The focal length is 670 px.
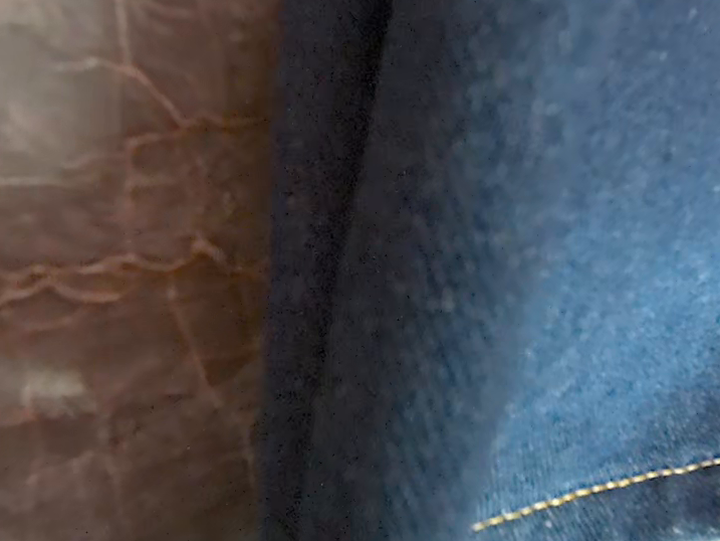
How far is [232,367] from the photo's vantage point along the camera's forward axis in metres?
0.087

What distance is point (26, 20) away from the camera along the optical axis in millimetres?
60

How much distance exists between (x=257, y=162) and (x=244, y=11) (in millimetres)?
16

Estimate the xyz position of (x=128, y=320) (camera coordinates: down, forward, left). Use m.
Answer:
(0.005, 0.076, 0.026)

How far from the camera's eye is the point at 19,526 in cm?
7.7

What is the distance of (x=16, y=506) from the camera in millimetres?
76

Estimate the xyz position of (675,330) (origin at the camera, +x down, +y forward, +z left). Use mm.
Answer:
(8, 109, -50)

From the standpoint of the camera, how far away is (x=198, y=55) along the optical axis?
0.070 meters

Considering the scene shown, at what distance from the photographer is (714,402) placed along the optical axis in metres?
0.121

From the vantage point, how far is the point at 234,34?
72mm

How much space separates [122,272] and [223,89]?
0.85 inches

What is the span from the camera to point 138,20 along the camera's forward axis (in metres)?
0.065

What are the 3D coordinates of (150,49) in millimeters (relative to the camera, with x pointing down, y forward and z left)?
(-21, 67, 21)

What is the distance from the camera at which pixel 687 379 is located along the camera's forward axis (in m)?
0.116
